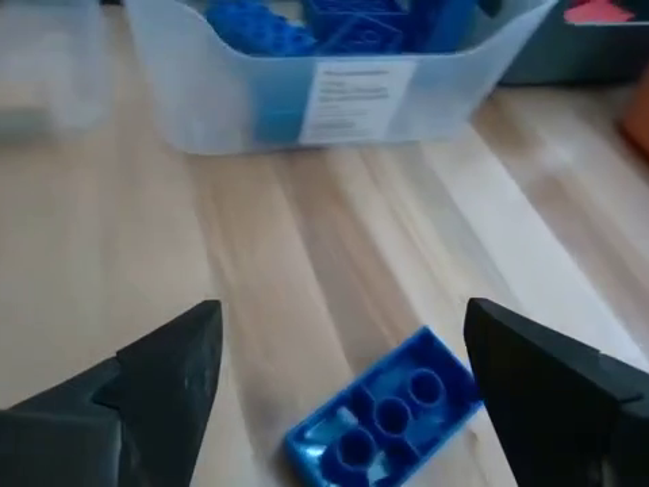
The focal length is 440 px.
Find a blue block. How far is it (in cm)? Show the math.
Pixel: (364, 35)
Edge pixels: (335, 34), (403, 34)
Span in pixels = 403 − 335 = 68 px
True span ≈ 4.3 cm
Depth = focal length × true span ÷ span in pixels = 440 × 4.3 ÷ 68 = 27.8 cm
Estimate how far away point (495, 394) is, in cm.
9.1
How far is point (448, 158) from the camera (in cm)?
25.1
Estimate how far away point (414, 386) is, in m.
0.162
